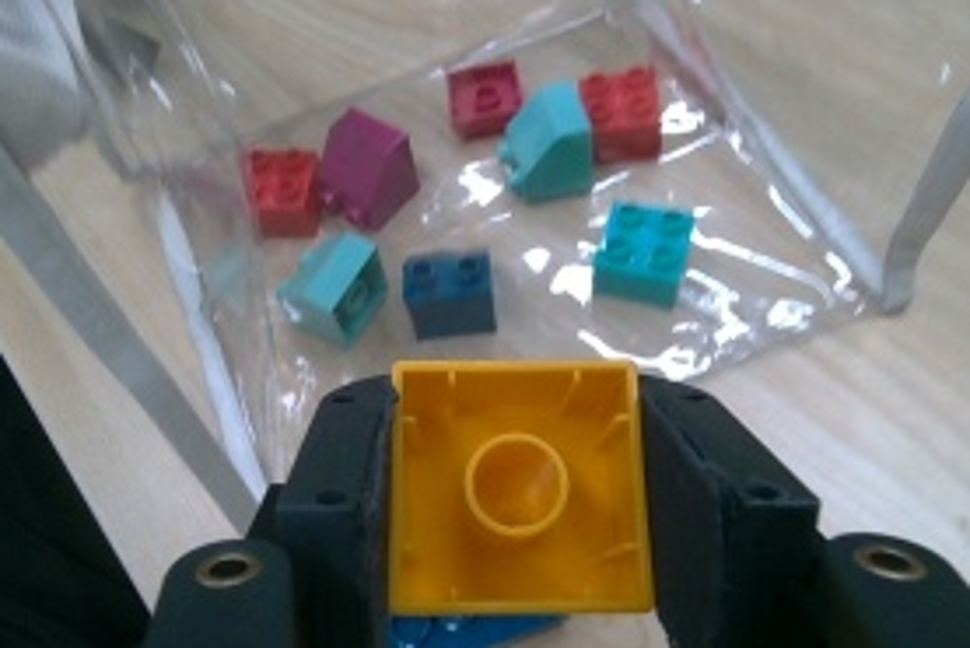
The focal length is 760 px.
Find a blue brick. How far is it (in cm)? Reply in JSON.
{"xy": [446, 278], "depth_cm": 27.3}
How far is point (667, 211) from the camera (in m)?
0.278
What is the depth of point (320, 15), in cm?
39.3
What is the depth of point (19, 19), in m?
0.144
